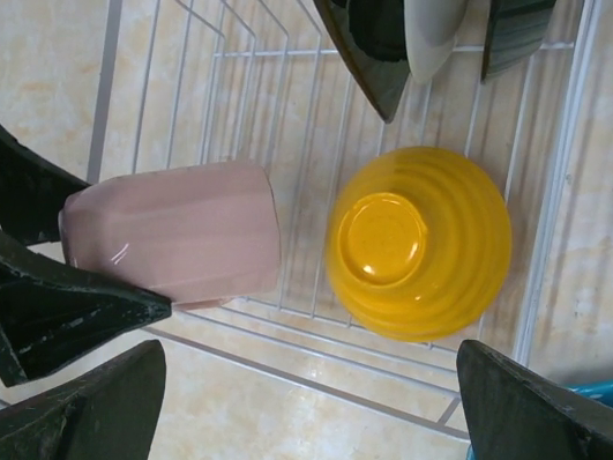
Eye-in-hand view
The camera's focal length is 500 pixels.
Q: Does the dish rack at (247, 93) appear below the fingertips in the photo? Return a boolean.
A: false
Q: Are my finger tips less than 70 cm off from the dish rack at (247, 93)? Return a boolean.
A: true
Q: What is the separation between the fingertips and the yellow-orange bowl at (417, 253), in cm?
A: 14
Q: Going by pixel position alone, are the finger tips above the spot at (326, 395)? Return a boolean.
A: true
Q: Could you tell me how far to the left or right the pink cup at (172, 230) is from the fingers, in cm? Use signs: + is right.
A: -8
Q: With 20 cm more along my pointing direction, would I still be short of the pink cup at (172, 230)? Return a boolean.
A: false
